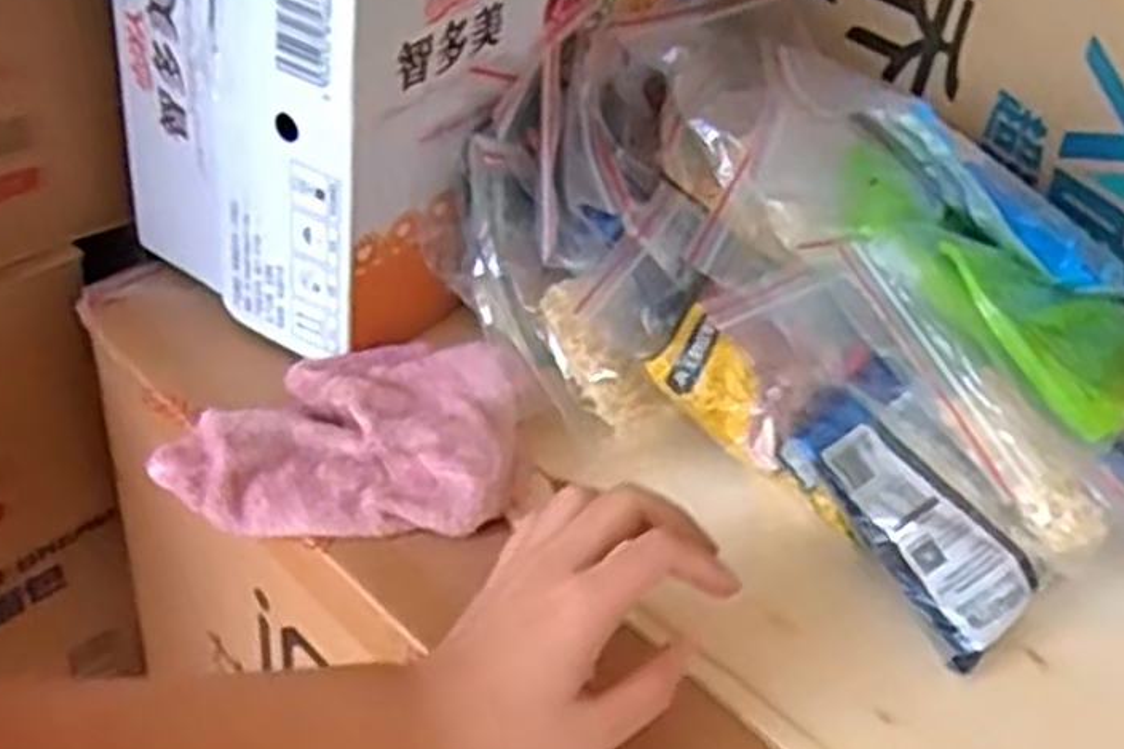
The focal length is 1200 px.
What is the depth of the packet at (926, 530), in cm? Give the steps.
Edge pixels: (798, 420), (1009, 632)
True span ≈ 13.4 cm
Apparent span = √((1009 − 798)² + (632 − 420)²) = 299 px
Distance = focal length × true span ÷ apparent span = 1200 × 13.4 ÷ 299 = 53.8 cm
